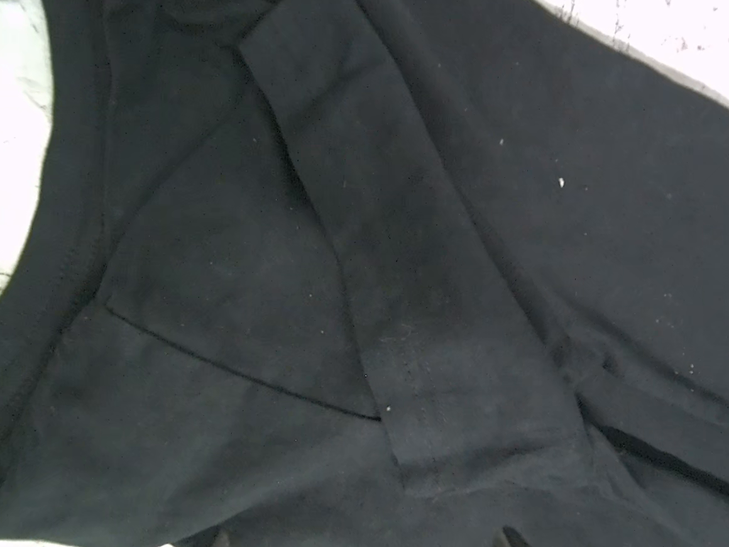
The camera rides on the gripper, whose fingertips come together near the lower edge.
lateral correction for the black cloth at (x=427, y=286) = Right
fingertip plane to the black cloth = 7.1cm
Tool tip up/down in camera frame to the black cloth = Up
